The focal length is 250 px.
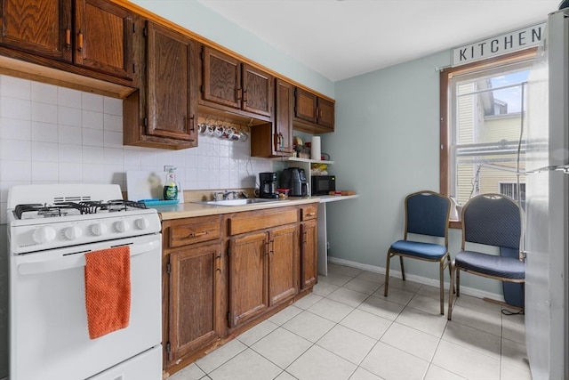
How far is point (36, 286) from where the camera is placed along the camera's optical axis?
3.13 ft

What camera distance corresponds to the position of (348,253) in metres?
3.37

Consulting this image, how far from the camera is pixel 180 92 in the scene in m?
1.79

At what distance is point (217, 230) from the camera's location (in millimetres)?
1675

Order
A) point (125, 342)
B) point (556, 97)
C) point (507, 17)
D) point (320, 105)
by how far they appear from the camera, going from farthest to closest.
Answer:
point (320, 105), point (507, 17), point (125, 342), point (556, 97)

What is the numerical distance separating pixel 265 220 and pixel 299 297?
94 centimetres

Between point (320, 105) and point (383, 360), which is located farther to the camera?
point (320, 105)

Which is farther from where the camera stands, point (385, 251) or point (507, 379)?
point (385, 251)

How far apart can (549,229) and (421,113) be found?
2199 mm

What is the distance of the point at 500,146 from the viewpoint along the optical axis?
244cm

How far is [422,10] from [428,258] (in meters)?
2.07

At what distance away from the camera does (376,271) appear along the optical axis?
3.12m

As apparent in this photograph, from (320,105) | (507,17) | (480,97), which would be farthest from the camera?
(320,105)

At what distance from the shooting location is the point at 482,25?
7.33ft

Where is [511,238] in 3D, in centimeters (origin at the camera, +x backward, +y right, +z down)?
(-220, 199, 42)

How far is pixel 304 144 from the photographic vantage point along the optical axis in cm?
336

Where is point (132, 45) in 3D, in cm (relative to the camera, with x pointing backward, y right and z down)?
(-157, -94, -90)

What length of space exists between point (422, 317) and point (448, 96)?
2.20 meters

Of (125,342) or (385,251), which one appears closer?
(125,342)

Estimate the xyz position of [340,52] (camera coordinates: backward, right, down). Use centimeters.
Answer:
(-271, 60, -149)

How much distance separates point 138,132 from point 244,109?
35.7 inches

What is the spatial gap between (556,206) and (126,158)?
231 cm

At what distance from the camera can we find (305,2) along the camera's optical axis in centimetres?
196
